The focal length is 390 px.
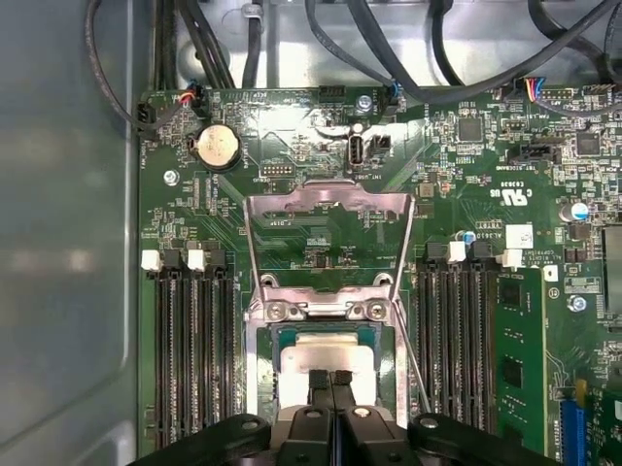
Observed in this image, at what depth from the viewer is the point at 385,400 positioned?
7.08 inches

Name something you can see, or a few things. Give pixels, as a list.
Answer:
- cpu cover (329, 201)

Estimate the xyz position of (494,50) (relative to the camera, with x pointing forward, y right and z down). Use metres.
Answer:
(0.203, 0.098, -0.099)

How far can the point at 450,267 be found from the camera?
179 mm

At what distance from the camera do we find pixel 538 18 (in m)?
0.178

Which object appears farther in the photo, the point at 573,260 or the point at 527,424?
the point at 573,260

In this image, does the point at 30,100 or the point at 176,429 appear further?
the point at 176,429

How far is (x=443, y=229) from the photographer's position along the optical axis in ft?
0.609

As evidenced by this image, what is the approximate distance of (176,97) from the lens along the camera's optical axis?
18.9cm

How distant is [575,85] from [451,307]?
0.126 m

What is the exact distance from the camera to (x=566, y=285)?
18.4 centimetres

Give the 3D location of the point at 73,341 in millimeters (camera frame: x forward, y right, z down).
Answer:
(138, -85, 38)

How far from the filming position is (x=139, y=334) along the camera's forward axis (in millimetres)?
183

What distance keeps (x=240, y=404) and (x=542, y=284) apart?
14.1 cm

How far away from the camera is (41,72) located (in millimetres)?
120

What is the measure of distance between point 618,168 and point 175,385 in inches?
9.38

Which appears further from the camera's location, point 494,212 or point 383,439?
point 494,212

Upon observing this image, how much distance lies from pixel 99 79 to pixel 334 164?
106 mm
